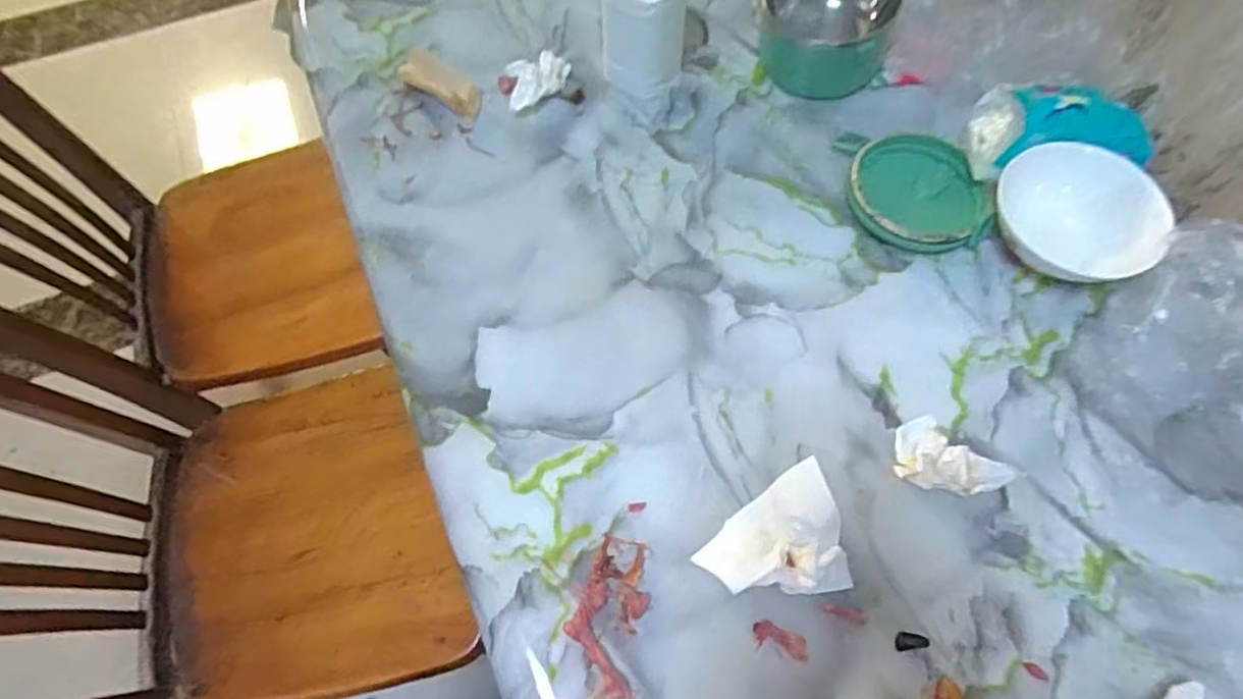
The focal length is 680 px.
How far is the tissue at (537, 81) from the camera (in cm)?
77.7
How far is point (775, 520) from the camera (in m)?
0.52
